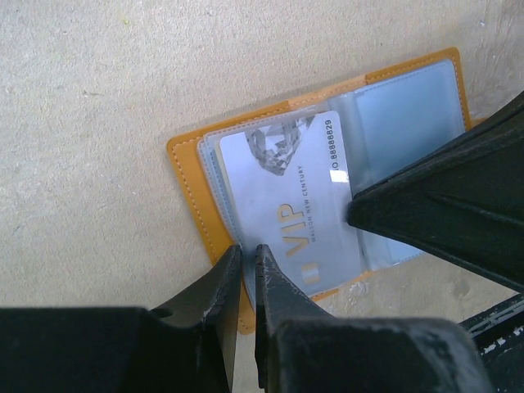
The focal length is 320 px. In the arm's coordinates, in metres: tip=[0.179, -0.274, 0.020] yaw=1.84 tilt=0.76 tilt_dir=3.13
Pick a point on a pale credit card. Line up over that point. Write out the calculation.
Pale credit card: at (284, 169)
Where the gripper would land: (244, 247)
Error right in the picture ≈ 0.016 m
Error up in the picture ≈ 0.038 m
Picture right, in the arm's axes = (cos(yaw), sin(yaw)) = (cos(1.84), sin(1.84)) = (-0.266, 0.964)
Picture up, in the arm's axes = (-sin(yaw), cos(yaw)) = (-0.964, -0.266)
Move = error right × picture right + error up × picture up = 0.016 × (-0.266, 0.964) + 0.038 × (-0.964, -0.266) = (-0.041, 0.005) m
Goal = tip + move = (0.179, -0.274) + (-0.041, 0.005) = (0.138, -0.269) m
Distance to move = √((-0.041)² + 0.005²) = 0.041 m
Lined up before moving (within 0.02 m)? 0.041 ≥ 0.02, so no
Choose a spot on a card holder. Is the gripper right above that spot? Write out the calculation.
Card holder: at (355, 94)
Where the gripper would land: (244, 247)
Error right in the picture ≈ 0.052 m
Error up in the picture ≈ 0.074 m
Picture right, in the arm's axes = (cos(yaw), sin(yaw)) = (cos(1.84), sin(1.84)) = (-0.266, 0.964)
Picture up, in the arm's axes = (-sin(yaw), cos(yaw)) = (-0.964, -0.266)
Move = error right × picture right + error up × picture up = 0.052 × (-0.266, 0.964) + 0.074 × (-0.964, -0.266) = (-0.085, 0.030) m
Goal = tip + move = (0.179, -0.274) + (-0.085, 0.030) = (0.094, -0.244) m
Distance to move = √((-0.085)² + 0.030²) = 0.090 m
Lined up (within 0.02 m)? 0.090 ≥ 0.02, so no
